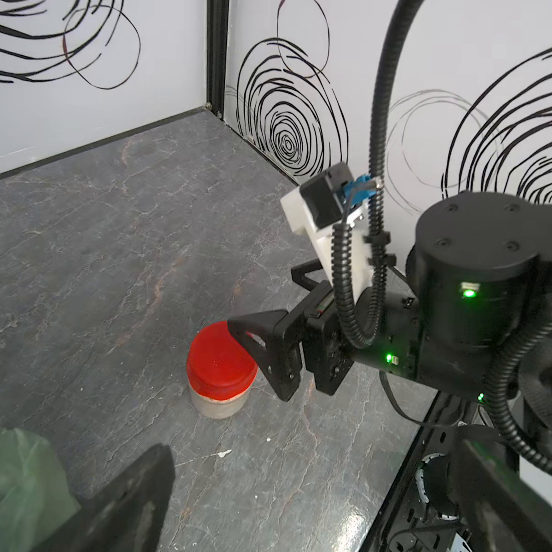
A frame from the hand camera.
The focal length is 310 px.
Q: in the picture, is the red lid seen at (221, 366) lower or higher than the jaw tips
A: The red lid seen at (221, 366) is higher in the picture.
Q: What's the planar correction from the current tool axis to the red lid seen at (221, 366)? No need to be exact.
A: Move 9 cm left and 12 cm down.
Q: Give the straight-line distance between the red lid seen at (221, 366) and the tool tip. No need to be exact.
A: Close to 22 cm.
